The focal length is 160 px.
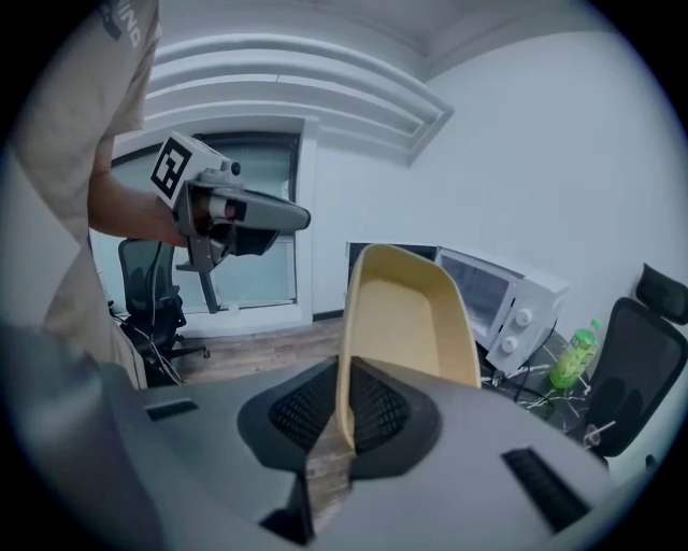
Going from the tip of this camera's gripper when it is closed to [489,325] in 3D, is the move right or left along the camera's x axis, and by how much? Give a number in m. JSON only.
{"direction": "right", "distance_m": 0.489}

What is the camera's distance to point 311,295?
1451mm

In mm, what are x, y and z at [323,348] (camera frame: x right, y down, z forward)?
(-180, 611, 1260)

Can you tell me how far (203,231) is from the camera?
0.147m

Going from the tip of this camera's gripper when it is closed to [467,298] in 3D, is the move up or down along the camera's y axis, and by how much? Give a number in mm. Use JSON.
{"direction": "down", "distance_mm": 53}

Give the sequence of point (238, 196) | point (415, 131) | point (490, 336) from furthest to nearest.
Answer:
point (415, 131)
point (490, 336)
point (238, 196)

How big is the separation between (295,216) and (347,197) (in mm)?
1275

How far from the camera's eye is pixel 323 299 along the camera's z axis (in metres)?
1.529

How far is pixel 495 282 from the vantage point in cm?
55.5

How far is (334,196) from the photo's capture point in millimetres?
1248

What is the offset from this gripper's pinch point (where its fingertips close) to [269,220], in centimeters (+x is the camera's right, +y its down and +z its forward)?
(-6.7, -10.6, 3.9)

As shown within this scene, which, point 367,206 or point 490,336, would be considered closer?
point 490,336

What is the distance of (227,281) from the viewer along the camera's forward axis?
1386 mm

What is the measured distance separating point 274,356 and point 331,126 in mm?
1869

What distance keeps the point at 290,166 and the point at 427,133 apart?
1.282 meters

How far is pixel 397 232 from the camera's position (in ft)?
5.152

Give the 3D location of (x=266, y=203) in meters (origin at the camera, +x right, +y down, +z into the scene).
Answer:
(-0.075, -0.067, 0.138)

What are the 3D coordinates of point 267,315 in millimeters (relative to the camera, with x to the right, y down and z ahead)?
(-751, 405, 1452)

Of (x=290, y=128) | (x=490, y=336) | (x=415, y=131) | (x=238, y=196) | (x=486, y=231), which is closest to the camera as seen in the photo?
(x=238, y=196)

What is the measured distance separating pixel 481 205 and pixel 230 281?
216.2 centimetres

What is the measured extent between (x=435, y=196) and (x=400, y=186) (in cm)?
38.1

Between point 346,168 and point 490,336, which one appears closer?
point 490,336

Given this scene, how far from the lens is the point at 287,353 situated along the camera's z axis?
1.159 m

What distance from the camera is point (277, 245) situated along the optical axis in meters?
1.463

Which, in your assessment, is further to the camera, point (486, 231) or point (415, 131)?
point (415, 131)

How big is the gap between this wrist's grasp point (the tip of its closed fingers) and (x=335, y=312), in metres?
1.569

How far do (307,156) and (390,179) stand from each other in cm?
76.8
